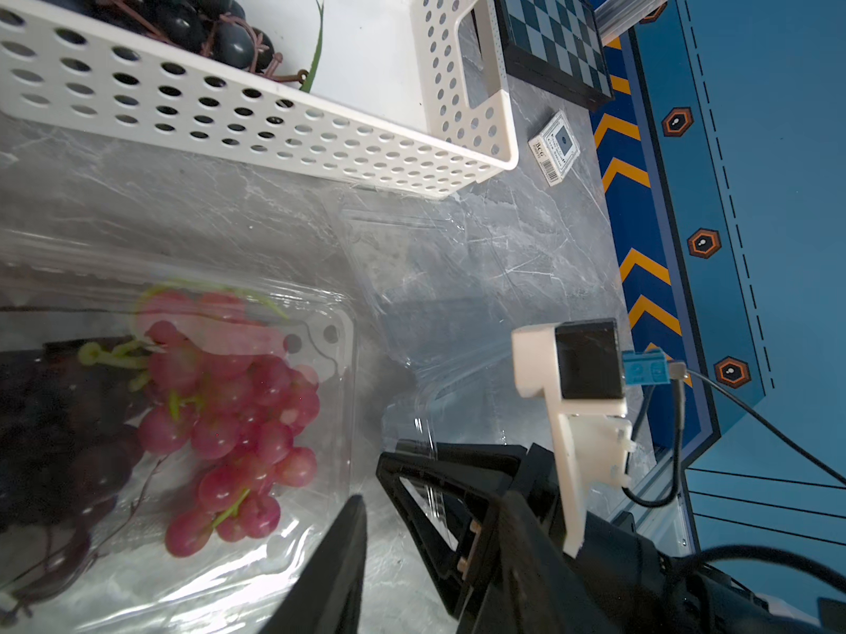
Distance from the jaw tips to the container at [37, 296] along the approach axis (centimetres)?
8.1 cm
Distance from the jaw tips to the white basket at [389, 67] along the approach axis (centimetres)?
31.7 cm
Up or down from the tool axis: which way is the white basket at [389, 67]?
up
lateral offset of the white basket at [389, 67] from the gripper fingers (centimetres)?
left by 4.2 cm
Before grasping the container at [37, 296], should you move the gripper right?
no
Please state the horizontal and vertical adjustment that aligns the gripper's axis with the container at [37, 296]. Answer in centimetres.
left by 17.7 cm; up by 2.3 cm
